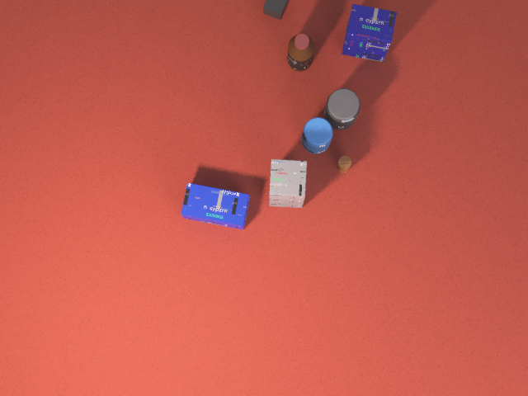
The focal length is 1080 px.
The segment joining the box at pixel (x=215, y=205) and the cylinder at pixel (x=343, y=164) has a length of 0.29 metres.
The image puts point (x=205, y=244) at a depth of 2.33 metres.
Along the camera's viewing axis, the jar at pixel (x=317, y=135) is 2.26 metres out.
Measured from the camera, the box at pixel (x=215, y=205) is 2.26 metres away.
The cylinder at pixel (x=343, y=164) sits 2.29 metres from the camera.
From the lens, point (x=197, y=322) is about 2.31 metres away.
